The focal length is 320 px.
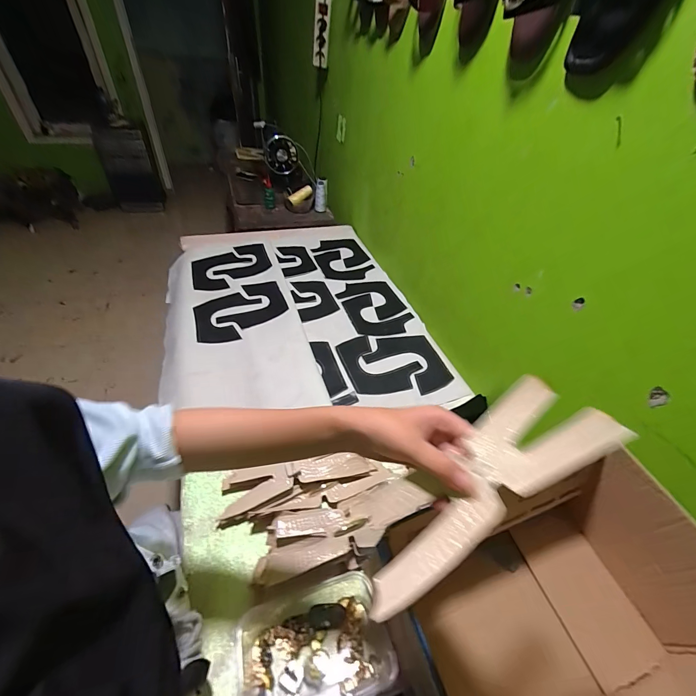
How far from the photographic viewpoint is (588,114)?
421 millimetres

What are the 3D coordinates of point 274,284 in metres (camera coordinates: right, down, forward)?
(-0.216, -0.186, 0.949)

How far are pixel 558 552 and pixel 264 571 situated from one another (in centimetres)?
44.2

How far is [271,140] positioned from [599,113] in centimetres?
130.9

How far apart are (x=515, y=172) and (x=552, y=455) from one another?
0.49 meters

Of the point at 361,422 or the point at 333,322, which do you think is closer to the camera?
the point at 361,422

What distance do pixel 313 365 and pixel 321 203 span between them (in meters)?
0.91

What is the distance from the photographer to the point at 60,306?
2.05 m

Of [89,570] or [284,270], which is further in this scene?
[284,270]

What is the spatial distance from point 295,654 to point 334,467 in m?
0.24

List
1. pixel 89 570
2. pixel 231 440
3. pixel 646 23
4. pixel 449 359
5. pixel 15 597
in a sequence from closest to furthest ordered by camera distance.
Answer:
pixel 15 597 → pixel 89 570 → pixel 231 440 → pixel 646 23 → pixel 449 359

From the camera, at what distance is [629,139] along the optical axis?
38.8 centimetres

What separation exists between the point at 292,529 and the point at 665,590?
1.637 feet

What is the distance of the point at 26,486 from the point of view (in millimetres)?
183

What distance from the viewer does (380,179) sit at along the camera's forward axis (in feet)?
3.71

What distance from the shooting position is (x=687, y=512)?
0.39m

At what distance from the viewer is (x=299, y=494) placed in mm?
538

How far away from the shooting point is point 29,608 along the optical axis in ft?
0.50

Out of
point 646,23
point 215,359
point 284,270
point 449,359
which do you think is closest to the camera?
point 646,23

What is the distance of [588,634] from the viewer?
437 millimetres

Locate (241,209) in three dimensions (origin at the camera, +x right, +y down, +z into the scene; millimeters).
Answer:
(-466, -604, 1408)

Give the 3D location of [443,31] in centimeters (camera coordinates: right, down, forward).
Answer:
(19.4, -64.0, 65.4)

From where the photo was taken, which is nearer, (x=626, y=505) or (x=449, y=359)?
(x=626, y=505)
